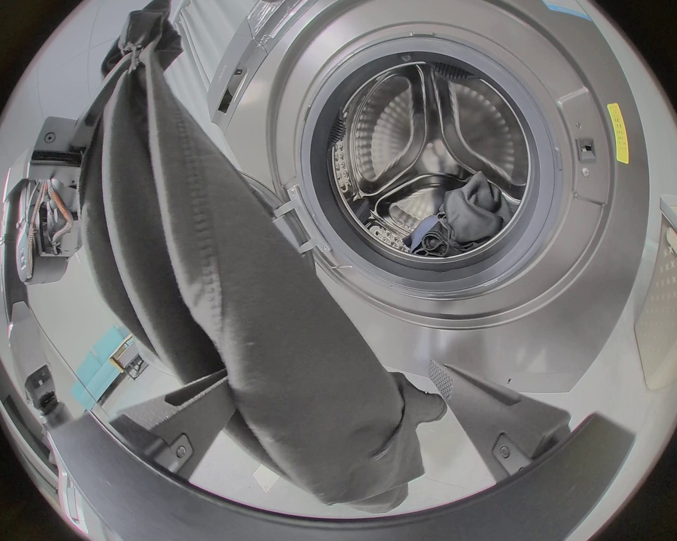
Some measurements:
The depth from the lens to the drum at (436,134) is 0.323 m.
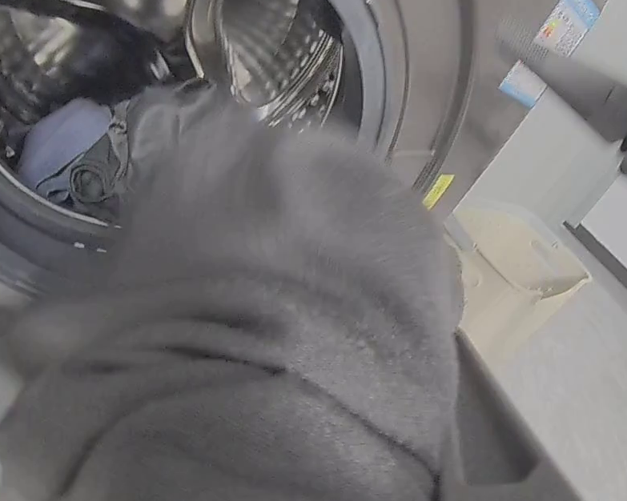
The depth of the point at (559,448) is 0.910 m.
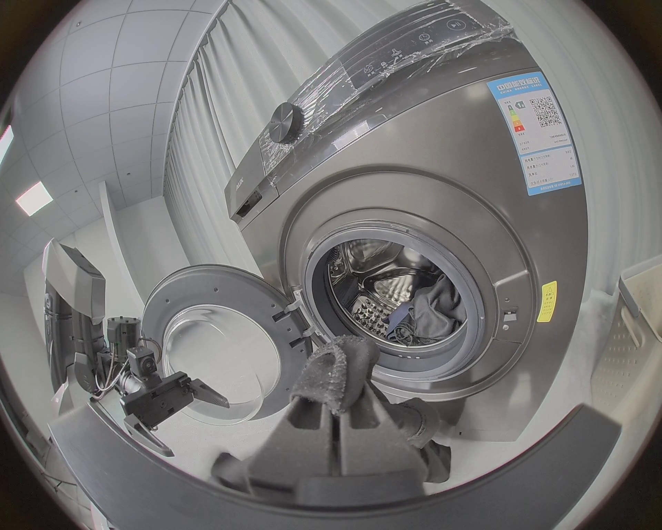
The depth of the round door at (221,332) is 0.349 m.
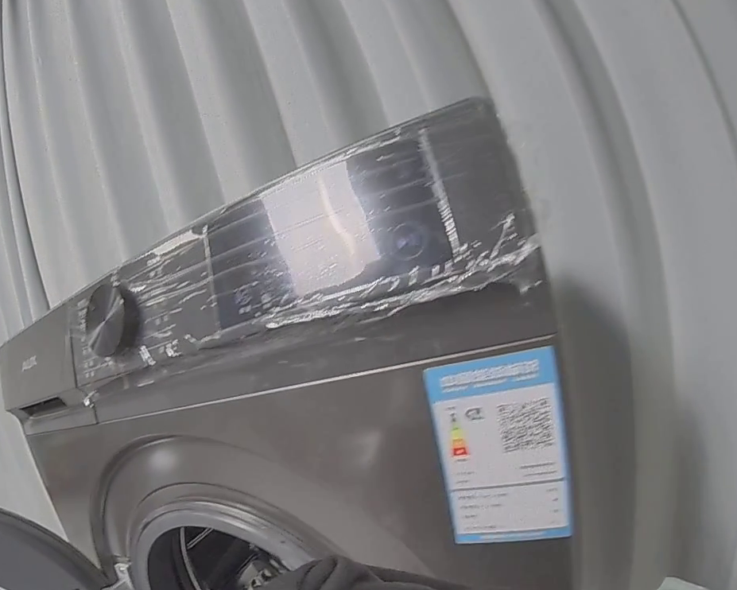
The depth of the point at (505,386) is 0.208 m.
